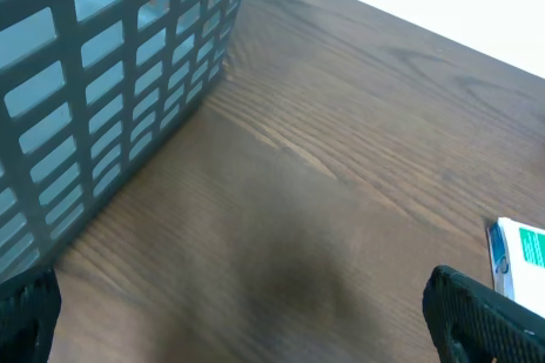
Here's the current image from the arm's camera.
How close are the fingertips to the white-and-green carton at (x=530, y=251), distance-wise?
A. 15.9 cm
B. 31.8 cm
B

